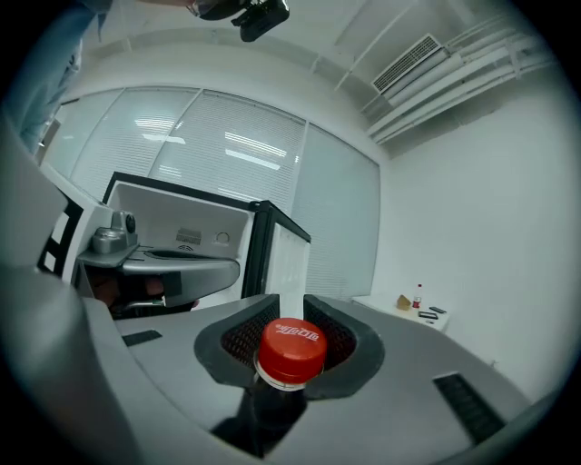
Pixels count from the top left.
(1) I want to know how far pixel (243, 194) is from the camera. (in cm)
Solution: Approximately 92 centimetres
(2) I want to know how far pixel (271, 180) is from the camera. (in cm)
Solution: Approximately 100 centimetres
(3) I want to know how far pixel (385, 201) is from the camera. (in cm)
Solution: Approximately 149 centimetres
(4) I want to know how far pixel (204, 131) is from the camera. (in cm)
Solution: Approximately 82 centimetres
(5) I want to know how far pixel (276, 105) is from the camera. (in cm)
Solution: Approximately 104 centimetres
